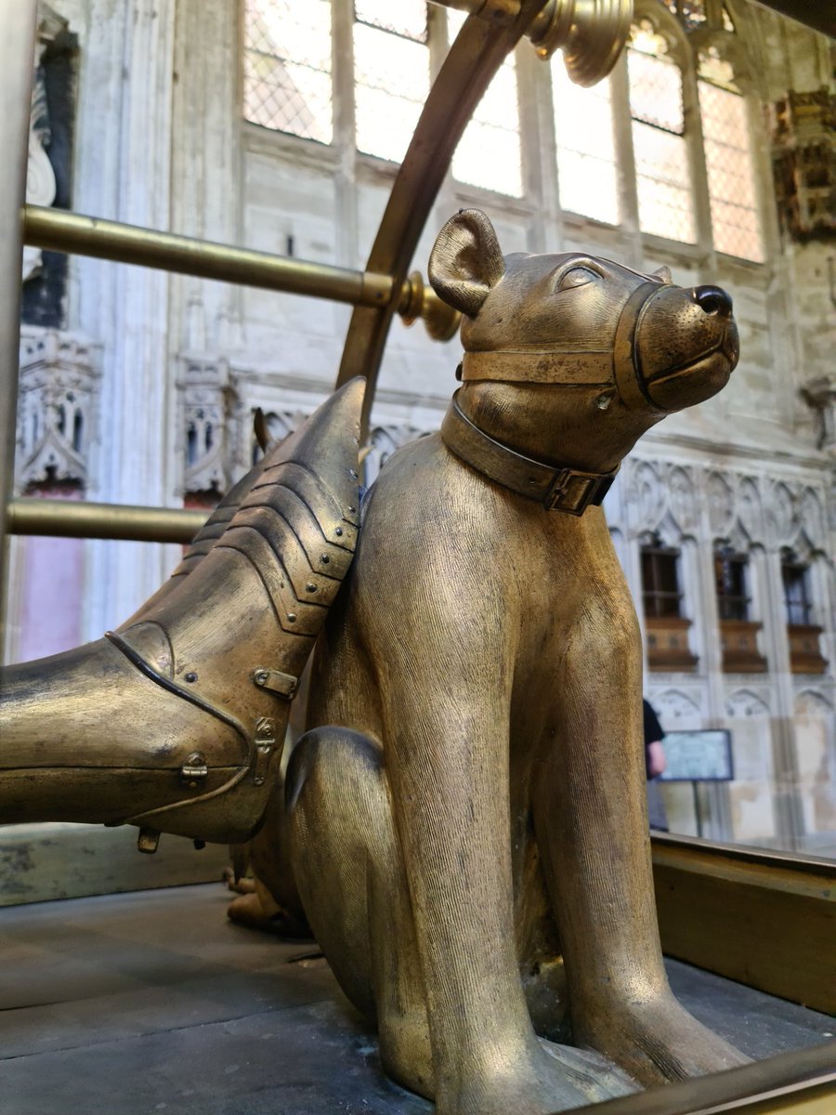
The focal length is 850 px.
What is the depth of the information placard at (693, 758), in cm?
364.5
